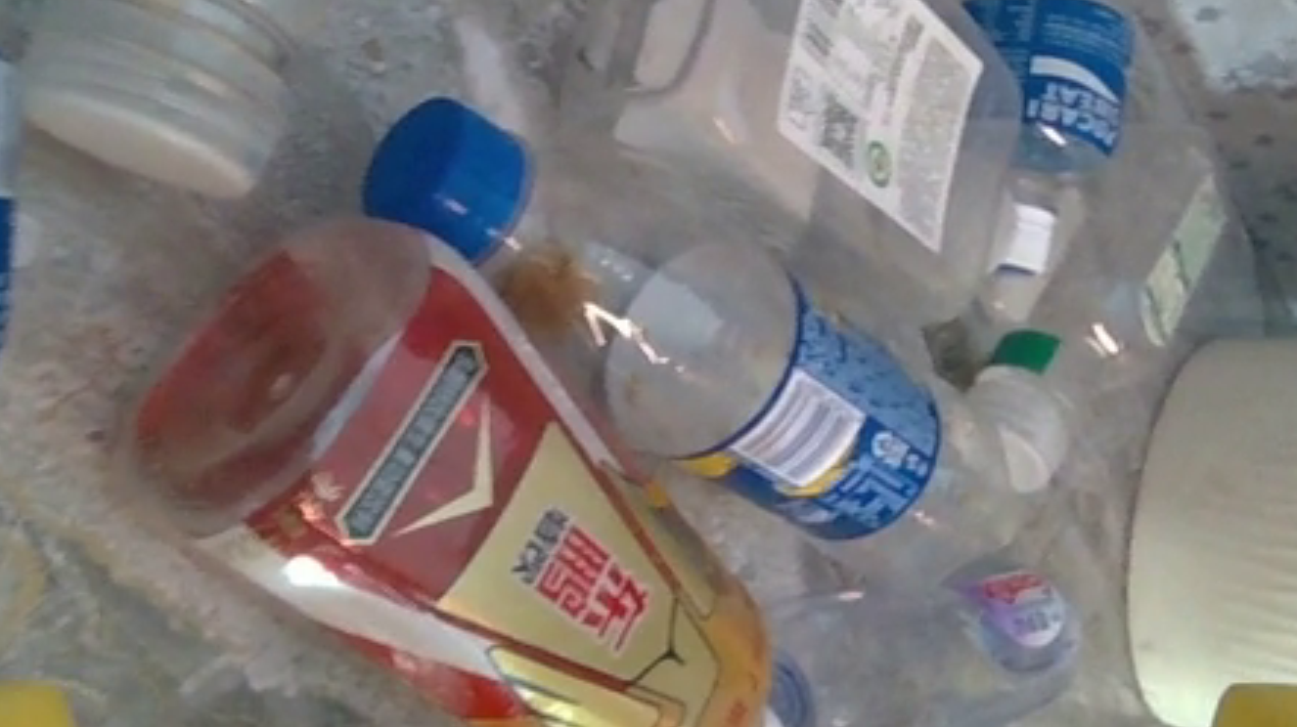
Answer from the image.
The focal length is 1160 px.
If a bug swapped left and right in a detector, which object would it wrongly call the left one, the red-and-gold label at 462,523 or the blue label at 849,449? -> The blue label
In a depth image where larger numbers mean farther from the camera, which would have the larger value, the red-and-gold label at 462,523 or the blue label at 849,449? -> The blue label
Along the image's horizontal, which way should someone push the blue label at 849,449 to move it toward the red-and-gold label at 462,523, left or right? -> Left
